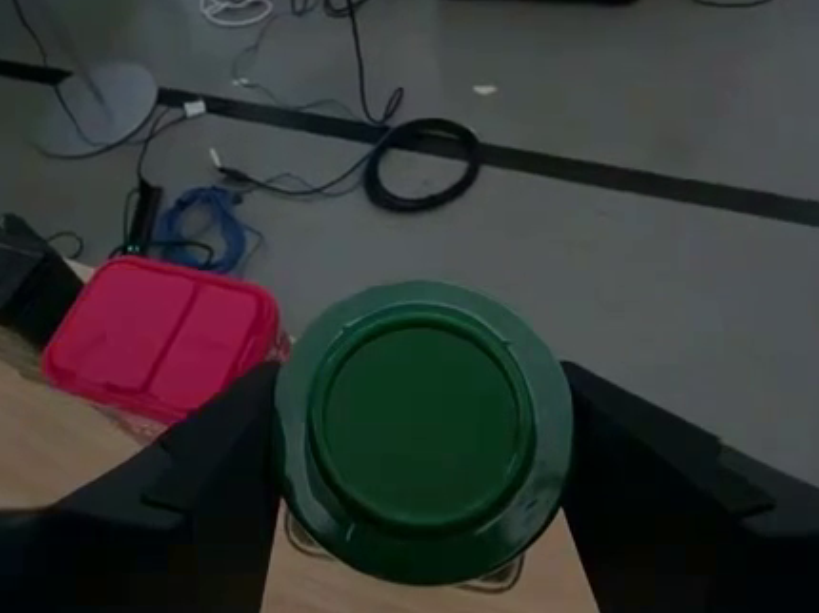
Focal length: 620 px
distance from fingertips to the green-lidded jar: 25 millimeters
